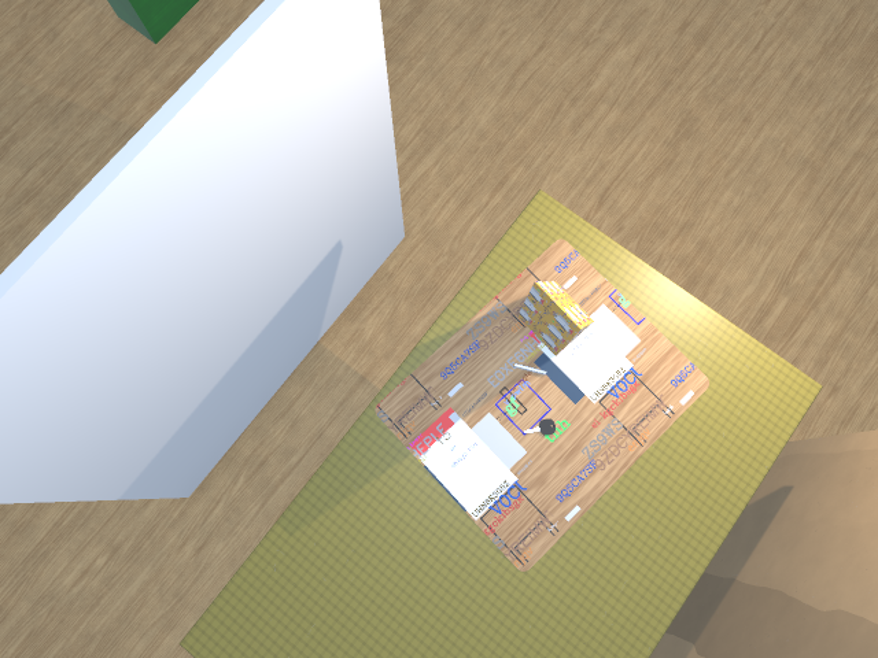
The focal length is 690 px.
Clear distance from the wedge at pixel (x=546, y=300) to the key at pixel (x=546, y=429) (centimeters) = 10.1
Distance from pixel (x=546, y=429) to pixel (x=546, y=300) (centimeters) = 23.4
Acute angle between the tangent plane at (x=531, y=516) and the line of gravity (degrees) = 90
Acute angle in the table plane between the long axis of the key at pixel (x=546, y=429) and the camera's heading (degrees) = 76
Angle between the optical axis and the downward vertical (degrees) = 13
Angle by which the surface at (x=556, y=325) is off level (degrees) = 90
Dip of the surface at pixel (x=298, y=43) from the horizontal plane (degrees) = 90
